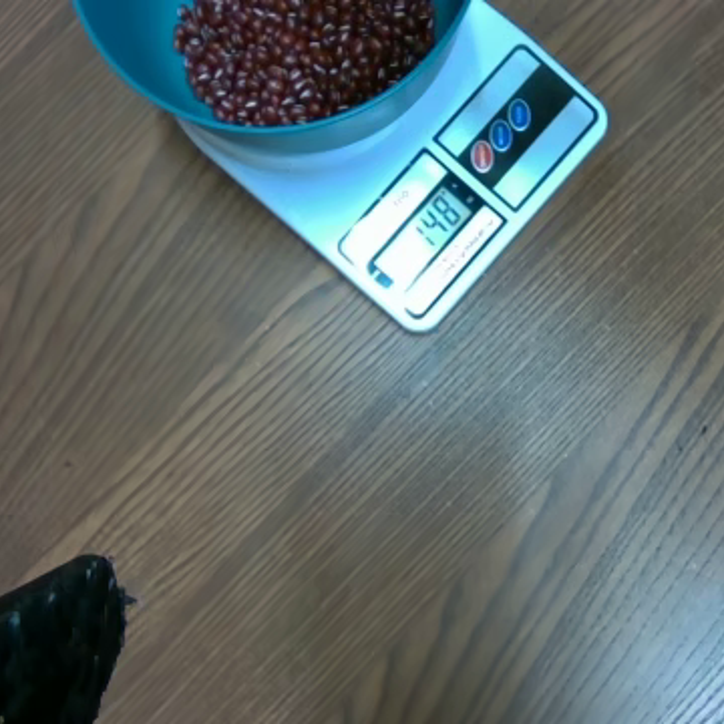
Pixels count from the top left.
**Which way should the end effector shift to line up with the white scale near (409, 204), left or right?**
left

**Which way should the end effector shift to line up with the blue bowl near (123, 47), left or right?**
left

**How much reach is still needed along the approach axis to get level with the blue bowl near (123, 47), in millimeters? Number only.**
224

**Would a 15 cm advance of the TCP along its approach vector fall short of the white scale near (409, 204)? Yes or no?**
Yes.

